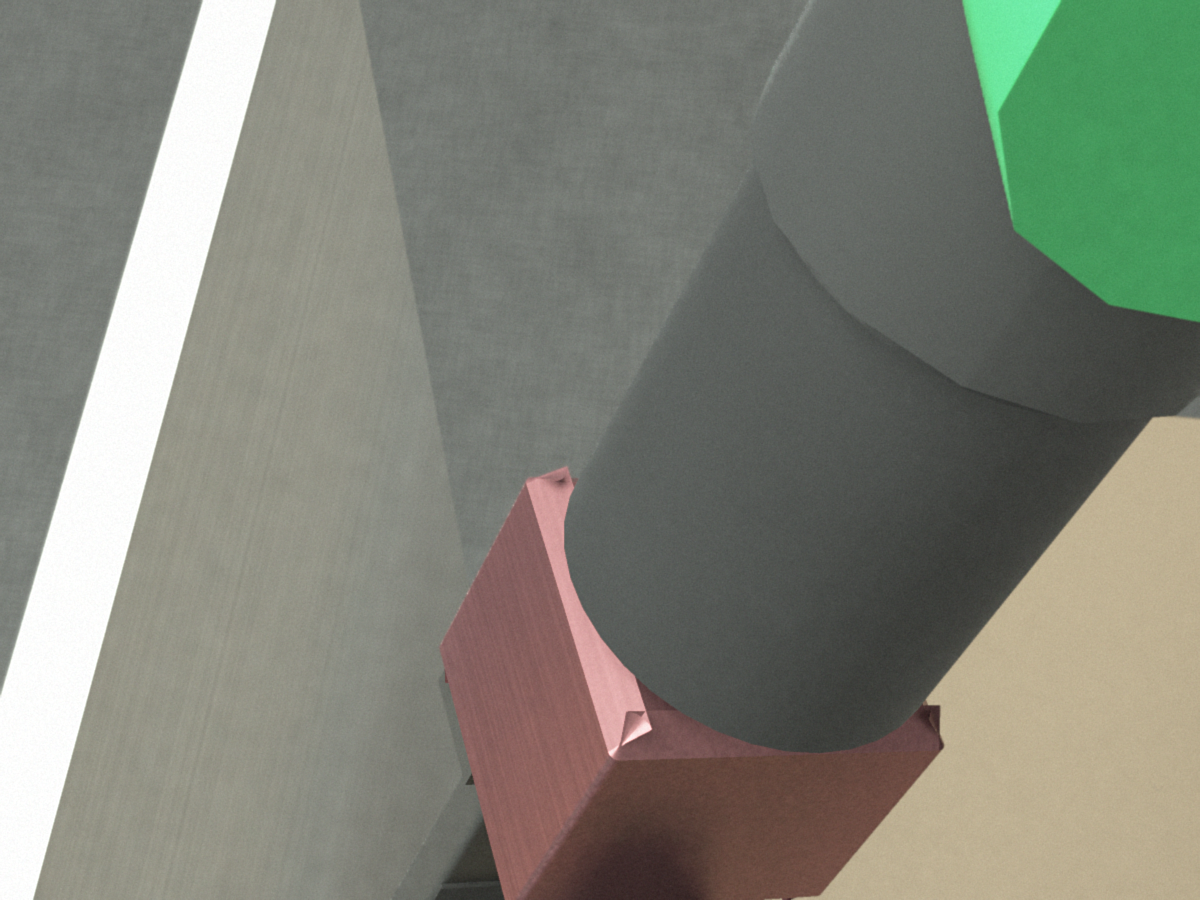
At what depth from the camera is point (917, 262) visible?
0.23m

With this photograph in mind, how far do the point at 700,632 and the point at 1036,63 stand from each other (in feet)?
0.37

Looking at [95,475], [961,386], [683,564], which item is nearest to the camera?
[961,386]

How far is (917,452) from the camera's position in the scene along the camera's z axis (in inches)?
9.82

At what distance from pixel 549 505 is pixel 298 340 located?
38.0 cm

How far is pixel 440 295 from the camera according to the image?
5.910 feet

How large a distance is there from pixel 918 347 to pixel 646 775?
0.277 feet

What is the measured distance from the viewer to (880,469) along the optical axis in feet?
0.83

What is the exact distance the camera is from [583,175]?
1.86m

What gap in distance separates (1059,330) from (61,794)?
1.084ft

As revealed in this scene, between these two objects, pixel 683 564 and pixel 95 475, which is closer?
pixel 683 564

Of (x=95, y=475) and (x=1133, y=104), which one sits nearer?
(x=1133, y=104)

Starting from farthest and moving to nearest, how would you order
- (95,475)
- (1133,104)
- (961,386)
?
(95,475)
(961,386)
(1133,104)

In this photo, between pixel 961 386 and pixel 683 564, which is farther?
pixel 683 564

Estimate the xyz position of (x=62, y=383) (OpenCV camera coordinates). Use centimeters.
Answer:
(-43.4, -5.4, 177.0)

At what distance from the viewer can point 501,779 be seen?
32.1 cm

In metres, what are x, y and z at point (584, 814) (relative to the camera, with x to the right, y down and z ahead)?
(-0.002, 0.050, 0.299)

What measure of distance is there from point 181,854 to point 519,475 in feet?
3.66

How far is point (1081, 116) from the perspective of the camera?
191mm

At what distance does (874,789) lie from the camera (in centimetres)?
31.6

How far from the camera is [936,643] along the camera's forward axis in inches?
10.98

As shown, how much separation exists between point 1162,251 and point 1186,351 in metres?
0.03

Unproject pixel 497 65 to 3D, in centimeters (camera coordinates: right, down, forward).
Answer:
(-9.0, -33.7, 191.8)
